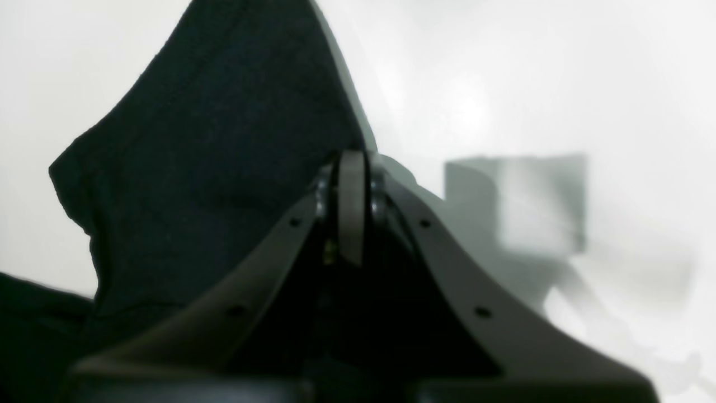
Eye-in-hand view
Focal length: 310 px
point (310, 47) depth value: 0.137m.
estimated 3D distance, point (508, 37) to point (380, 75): 0.056m.
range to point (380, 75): 0.146m.
